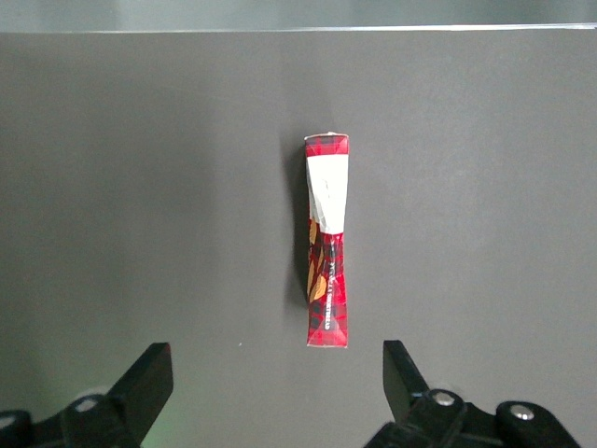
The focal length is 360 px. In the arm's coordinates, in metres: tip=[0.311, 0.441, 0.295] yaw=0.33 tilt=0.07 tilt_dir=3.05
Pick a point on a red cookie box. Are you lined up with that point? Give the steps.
Red cookie box: pixel (327, 245)
Going straight down, the gripper lands at: (305, 238)
Offset right in the picture ≈ 0.026 m
Offset up in the picture ≈ 0.012 m
Picture right, in the arm's axes = (cos(yaw), sin(yaw)) = (cos(0.33), sin(0.33)) = (0.946, 0.324)
Picture up, in the arm's axes = (-sin(yaw), cos(yaw)) = (-0.324, 0.946)
Move = offset right · picture right + offset up · picture up = 0.026 · (0.946, 0.324) + 0.012 · (-0.324, 0.946) = (0.021, 0.020) m
New position = tip + move = (0.311, 0.441) + (0.021, 0.020) = (0.332, 0.461) m
Length of the move = √(0.021² + 0.020²) = 0.029 m
Lined up (within 0.02 m)? 0.029 ≥ 0.02, so no
